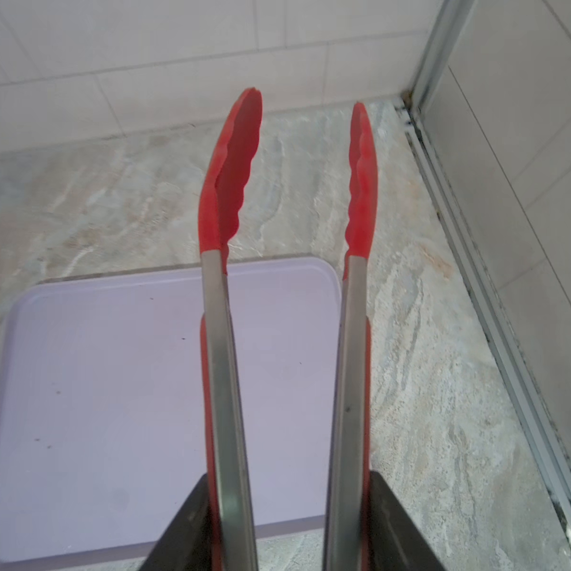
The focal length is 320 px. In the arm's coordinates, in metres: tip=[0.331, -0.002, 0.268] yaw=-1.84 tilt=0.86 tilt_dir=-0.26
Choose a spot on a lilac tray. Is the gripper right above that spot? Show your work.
Lilac tray: at (94, 460)
Going straight down, the gripper lands at: (286, 463)
Gap right in the image ≈ -0.194 m
Gap up in the image ≈ 0.003 m
Image right, in the arm's axes = (cos(yaw), sin(yaw)) = (cos(-1.84), sin(-1.84)) = (-0.266, -0.964)
Image up, in the arm's axes = (-sin(yaw), cos(yaw)) = (0.964, -0.266)
Move = gap right · image right + gap up · image up = -0.194 · (-0.266, -0.964) + 0.003 · (0.964, -0.266) = (0.054, 0.186) m
Target = tip + move = (0.331, -0.002) + (0.054, 0.186) = (0.385, 0.184) m
Length of the move = √(0.054² + 0.186²) = 0.194 m
Lined up (within 0.02 m)? 0.194 ≥ 0.02, so no
